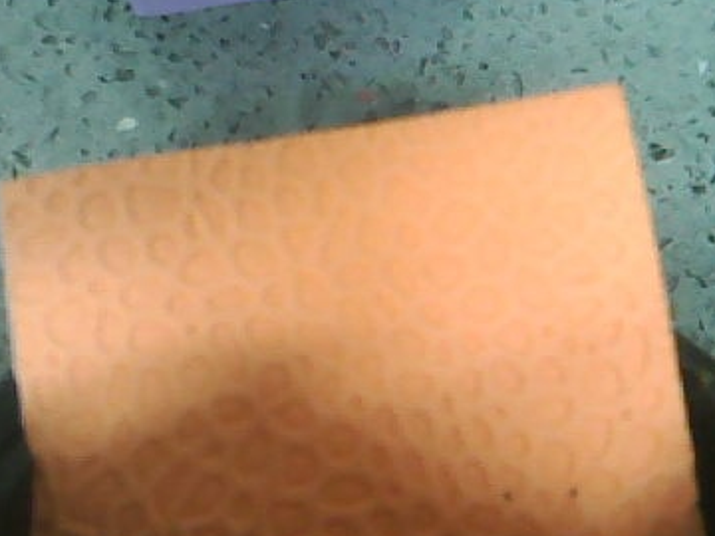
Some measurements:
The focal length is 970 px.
- Is the surface at [320, 515] nearer than 2 inches to the camera or not?
- nope
- What's the camera's distance to the surface at [420, 124]? No need to be exact.
- The distance from the camera to the surface at [420, 124] is 4 inches.
- So how far away from us is the surface at [136, 521] in this picture? No need to be exact.
- From the lens, the surface at [136, 521] is about 3 inches away.
- I need to know: is the surface at [191, 14] over 13 inches from the camera?
- nope
- How far is the surface at [171, 491] away from the surface at [191, 14]? No need to be exact.
- The surface at [191, 14] lies at a distance from the surface at [171, 491] of about 4 inches.
- What's the range from the camera to the surface at [503, 346]? No need to be exact.
- From where the picture was taken, the surface at [503, 346] is about 4 inches away.
